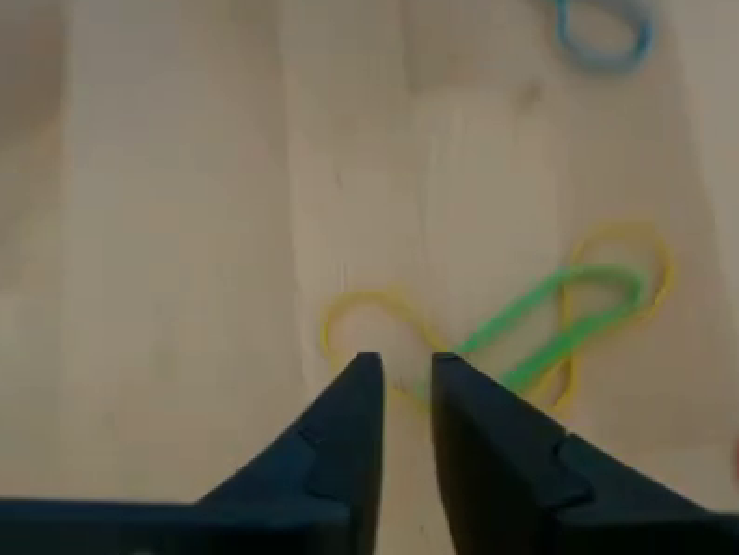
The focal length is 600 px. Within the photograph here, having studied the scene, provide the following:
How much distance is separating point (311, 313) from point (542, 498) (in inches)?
6.15

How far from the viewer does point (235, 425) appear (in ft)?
0.680

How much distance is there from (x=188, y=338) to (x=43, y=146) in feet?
0.341

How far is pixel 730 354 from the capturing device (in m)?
0.195

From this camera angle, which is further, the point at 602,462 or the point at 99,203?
the point at 99,203

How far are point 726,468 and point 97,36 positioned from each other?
0.918ft

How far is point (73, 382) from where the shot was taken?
216 millimetres

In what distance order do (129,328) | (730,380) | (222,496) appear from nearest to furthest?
(222,496)
(730,380)
(129,328)

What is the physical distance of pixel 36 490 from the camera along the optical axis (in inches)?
8.26

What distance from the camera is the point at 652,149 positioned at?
0.692 feet

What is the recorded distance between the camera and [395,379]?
0.205 metres

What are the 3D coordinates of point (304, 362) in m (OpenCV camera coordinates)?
(-0.023, 0.029, 0.209)

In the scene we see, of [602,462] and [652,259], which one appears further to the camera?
[652,259]

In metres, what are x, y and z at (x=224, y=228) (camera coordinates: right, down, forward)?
(-0.054, -0.018, 0.222)

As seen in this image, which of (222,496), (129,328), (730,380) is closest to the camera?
(222,496)

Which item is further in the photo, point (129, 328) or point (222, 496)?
point (129, 328)

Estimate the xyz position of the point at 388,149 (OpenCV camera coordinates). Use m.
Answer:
(0.006, -0.047, 0.221)

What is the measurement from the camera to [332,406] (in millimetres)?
82

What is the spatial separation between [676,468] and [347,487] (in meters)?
0.165

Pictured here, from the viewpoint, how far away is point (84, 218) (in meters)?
0.229

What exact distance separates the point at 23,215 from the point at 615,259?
223 mm

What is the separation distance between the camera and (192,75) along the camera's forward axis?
0.775 ft

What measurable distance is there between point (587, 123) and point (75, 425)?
213 mm
